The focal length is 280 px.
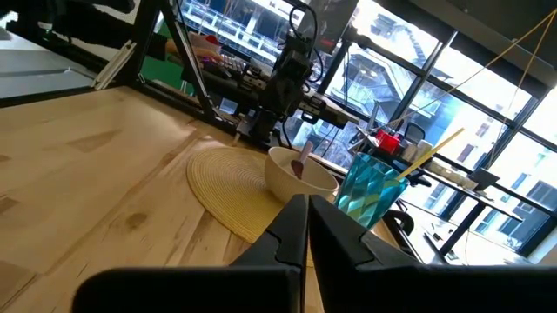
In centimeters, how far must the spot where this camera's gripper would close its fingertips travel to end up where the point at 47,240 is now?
26.8

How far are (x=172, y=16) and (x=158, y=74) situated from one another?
0.307 m

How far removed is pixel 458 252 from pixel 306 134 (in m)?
2.256

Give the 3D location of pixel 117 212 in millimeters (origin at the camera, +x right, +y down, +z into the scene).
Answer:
(-187, 63, 317)

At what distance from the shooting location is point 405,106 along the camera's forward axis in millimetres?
3669

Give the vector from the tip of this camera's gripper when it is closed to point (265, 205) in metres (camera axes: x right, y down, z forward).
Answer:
(-0.039, 0.065, 0.383)

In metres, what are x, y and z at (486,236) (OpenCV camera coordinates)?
(2.866, 1.104, 3.914)

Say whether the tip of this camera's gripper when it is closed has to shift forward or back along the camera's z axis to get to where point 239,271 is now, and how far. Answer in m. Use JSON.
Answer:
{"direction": "back", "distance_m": 0.074}

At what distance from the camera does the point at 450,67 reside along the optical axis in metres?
3.499

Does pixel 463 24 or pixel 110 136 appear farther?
pixel 463 24

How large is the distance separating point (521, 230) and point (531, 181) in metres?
0.762

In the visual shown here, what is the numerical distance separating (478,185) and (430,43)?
178.5cm

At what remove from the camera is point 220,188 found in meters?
0.472

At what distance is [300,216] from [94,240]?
0.898 ft

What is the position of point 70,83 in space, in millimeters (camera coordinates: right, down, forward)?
(-430, -151, 564)

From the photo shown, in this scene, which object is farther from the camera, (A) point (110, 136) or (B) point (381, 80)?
(B) point (381, 80)

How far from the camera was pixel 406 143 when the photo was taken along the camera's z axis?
99.40 inches

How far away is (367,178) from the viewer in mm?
414

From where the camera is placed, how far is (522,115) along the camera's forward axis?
3637 millimetres

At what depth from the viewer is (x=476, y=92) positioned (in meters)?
3.583

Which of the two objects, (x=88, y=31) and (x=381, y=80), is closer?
(x=88, y=31)

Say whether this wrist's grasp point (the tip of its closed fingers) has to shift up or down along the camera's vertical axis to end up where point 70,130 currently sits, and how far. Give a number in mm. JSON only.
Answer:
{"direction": "up", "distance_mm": 58}

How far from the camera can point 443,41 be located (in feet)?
11.083

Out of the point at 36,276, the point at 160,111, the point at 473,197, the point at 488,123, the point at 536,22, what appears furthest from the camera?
the point at 488,123

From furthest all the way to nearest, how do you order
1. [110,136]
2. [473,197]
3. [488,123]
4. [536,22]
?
1. [488,123]
2. [536,22]
3. [473,197]
4. [110,136]

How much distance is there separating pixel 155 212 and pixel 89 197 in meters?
0.073

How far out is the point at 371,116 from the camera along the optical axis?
3594mm
